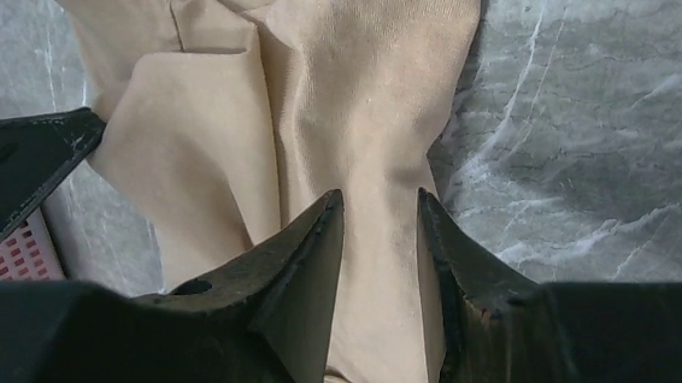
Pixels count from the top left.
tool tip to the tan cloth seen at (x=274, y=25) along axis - 5.4 cm
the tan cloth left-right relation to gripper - Left
